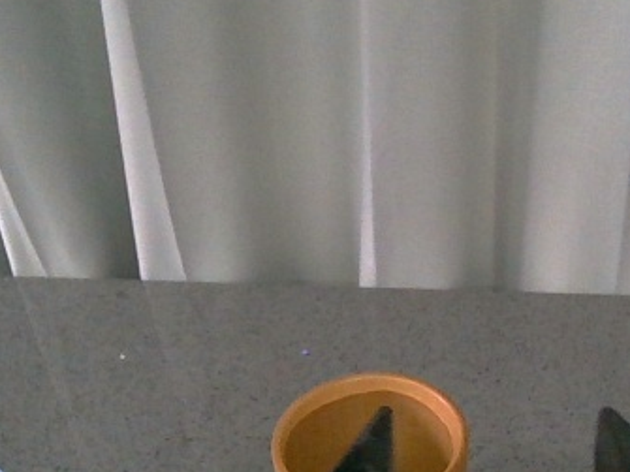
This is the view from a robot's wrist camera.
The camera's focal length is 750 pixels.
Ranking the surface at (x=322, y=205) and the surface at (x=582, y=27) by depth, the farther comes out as the surface at (x=322, y=205).
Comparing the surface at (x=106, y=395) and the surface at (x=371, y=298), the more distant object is the surface at (x=371, y=298).
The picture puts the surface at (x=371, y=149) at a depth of 60 cm.
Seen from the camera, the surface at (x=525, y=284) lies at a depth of 65 cm.
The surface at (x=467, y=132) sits 58 cm from the camera.
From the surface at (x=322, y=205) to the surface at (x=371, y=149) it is 9 cm.
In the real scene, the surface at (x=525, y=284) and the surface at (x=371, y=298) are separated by 14 cm, point to point.
